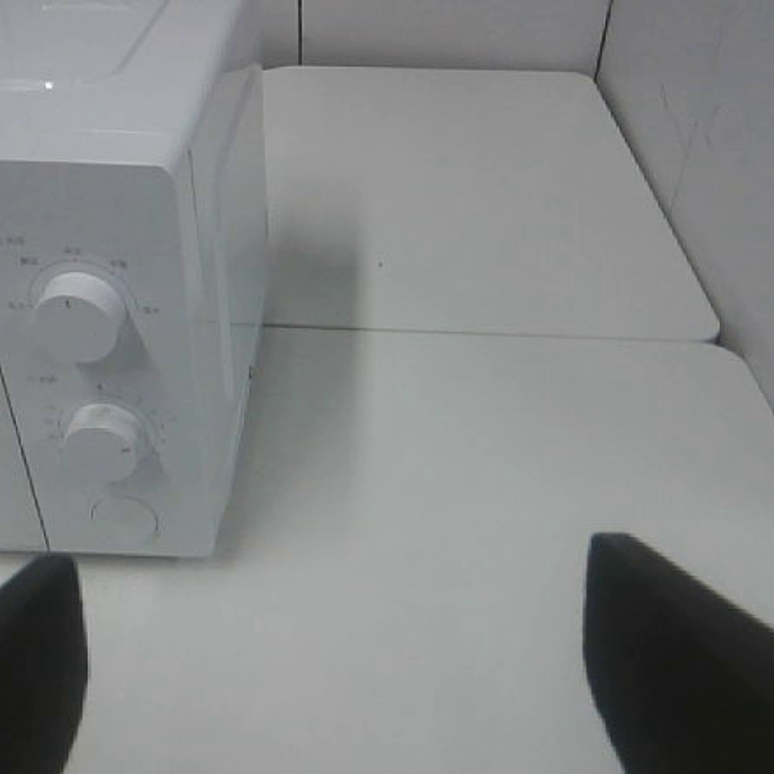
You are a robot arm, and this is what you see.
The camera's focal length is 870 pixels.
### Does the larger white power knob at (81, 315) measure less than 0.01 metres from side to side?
no

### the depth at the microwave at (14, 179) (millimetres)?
about 352 millimetres

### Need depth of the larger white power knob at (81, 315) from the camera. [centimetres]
about 37.2 centimetres

